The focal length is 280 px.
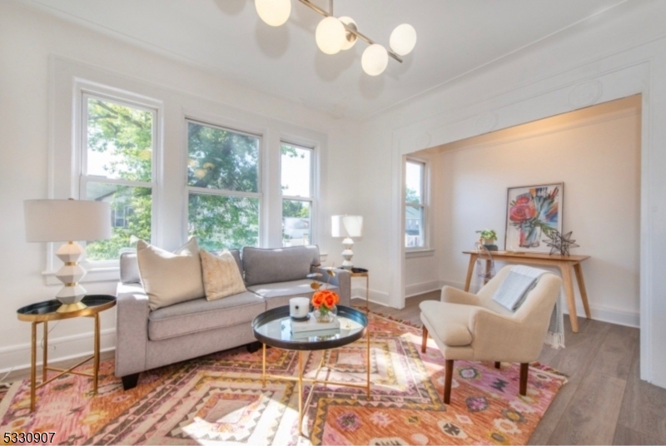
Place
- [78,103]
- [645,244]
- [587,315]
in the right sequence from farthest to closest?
1. [587,315]
2. [78,103]
3. [645,244]

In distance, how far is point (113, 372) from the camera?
2.12 m

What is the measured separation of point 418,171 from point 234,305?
3.71 metres

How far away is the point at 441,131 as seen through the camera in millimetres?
3334

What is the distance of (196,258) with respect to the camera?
249cm

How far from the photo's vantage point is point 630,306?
314 centimetres

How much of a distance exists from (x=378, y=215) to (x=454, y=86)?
1850 mm

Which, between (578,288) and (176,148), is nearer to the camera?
(176,148)

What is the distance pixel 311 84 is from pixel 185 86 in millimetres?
1339

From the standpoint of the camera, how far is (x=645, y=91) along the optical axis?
6.74ft

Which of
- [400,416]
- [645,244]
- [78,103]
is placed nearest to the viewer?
[400,416]

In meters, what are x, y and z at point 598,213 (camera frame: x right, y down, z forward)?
(3.18, -0.11, 3.37)

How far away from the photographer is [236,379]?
2023 millimetres

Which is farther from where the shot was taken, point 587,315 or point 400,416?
point 587,315

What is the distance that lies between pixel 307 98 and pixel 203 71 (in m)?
1.20

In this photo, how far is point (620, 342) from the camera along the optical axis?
2.67 metres

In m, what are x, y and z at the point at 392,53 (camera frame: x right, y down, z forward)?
(0.40, -1.15, 1.92)

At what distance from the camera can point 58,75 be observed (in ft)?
7.50

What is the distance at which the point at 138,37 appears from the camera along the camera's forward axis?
8.18 feet

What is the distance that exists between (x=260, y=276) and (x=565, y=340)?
3095mm

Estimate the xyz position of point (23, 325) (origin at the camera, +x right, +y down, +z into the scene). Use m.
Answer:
(-2.38, 0.79, 2.17)

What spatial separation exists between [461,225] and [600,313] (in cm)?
198

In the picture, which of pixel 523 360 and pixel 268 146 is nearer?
pixel 523 360
